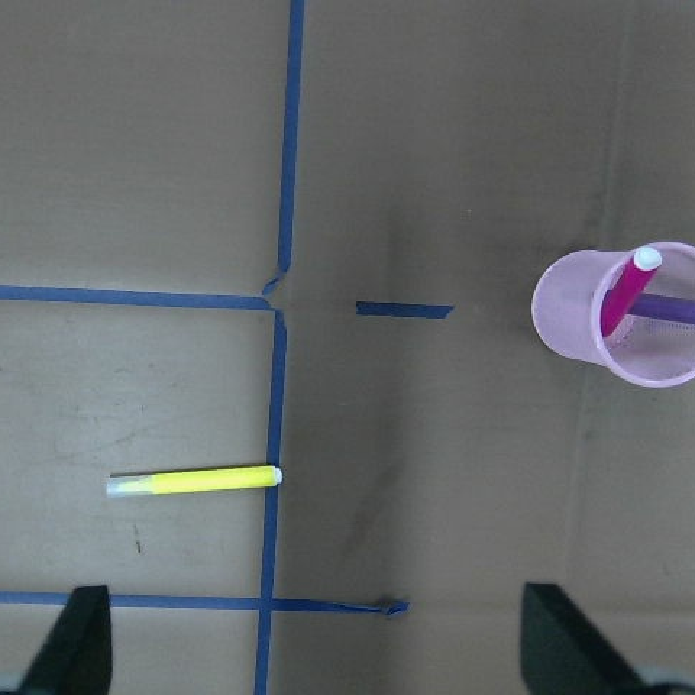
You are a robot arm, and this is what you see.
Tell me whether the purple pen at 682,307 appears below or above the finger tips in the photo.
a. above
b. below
a
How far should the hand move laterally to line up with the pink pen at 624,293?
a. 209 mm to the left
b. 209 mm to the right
b
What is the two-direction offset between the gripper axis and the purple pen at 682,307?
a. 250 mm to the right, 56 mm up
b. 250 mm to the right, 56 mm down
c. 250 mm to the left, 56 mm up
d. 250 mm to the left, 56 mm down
a
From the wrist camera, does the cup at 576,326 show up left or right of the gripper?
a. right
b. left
a
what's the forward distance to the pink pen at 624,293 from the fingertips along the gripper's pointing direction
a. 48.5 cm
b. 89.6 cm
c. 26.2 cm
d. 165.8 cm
c
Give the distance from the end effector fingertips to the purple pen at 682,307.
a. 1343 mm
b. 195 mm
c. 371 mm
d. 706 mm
c
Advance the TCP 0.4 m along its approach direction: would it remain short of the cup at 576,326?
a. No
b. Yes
a
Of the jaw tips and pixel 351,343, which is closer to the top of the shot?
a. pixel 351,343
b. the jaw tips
a
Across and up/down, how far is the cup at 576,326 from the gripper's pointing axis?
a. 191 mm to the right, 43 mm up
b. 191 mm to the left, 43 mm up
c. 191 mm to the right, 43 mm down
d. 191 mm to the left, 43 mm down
a
